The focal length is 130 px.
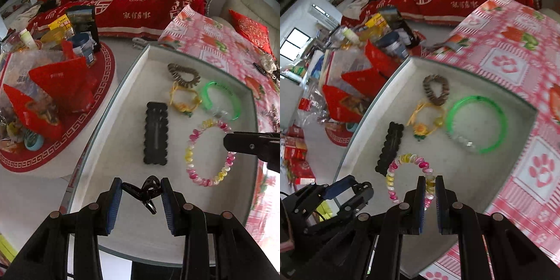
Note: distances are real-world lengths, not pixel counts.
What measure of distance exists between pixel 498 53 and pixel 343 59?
0.631 meters

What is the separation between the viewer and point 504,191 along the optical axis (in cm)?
13.0

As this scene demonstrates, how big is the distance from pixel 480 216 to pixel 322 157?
1564 millimetres

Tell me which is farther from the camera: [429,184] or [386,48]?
[386,48]

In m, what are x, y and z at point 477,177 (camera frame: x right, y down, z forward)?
(0.068, 0.044, 0.142)

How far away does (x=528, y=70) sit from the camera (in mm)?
139

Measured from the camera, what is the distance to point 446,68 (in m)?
0.165

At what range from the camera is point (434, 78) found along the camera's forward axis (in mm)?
183

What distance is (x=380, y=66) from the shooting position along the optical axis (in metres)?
0.346

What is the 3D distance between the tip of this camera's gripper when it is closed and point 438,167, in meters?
0.039

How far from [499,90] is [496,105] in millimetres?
20

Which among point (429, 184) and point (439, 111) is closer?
point (429, 184)

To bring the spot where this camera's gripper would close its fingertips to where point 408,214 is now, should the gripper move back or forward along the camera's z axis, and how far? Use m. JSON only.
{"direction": "back", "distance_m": 0.056}

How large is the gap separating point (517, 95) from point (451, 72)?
0.095 m

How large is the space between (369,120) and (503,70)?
0.231 m

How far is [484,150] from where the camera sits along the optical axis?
5.43 inches

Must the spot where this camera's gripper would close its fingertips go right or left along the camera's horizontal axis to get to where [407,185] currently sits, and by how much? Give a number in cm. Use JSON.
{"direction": "left", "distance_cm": 2.8}

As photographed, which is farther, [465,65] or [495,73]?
[465,65]

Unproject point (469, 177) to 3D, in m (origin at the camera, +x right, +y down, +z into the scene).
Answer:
(0.058, 0.045, 0.146)

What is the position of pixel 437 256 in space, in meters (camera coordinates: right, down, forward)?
(0.019, 0.146, 0.117)

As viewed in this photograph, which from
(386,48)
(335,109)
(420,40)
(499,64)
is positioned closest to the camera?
(499,64)

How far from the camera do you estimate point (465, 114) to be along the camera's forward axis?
162 millimetres

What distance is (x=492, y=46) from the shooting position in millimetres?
173

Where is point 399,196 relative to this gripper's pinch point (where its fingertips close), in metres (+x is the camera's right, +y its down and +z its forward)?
(-0.040, 0.035, 0.046)

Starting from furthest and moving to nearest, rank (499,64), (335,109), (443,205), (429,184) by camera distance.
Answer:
1. (335,109)
2. (499,64)
3. (429,184)
4. (443,205)

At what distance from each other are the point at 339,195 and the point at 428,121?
213mm

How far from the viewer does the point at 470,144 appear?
0.148 m
